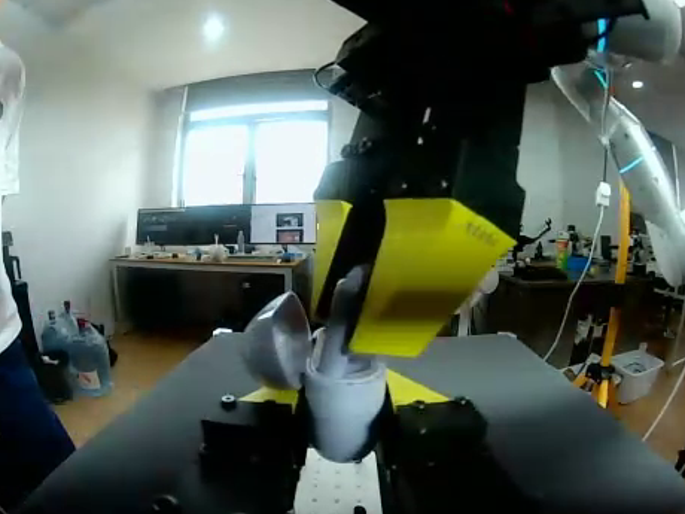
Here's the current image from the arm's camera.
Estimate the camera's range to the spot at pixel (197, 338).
approximately 2.52 metres
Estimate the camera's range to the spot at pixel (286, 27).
approximately 1.98 metres
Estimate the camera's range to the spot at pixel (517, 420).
approximately 0.32 metres
